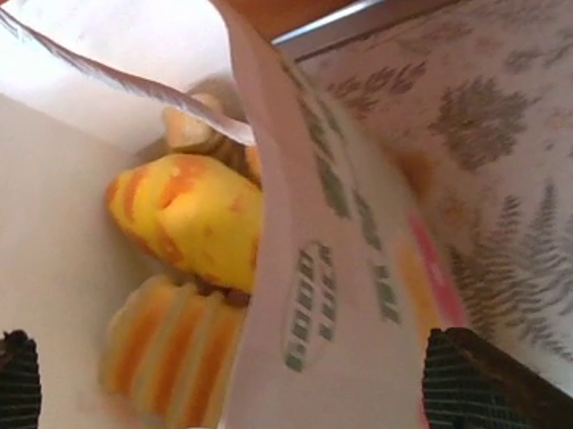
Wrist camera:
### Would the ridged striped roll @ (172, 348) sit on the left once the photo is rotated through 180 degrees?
No.

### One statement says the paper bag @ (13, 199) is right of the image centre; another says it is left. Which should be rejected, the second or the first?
The first.

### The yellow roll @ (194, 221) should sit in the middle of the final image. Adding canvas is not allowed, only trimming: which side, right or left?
Right.

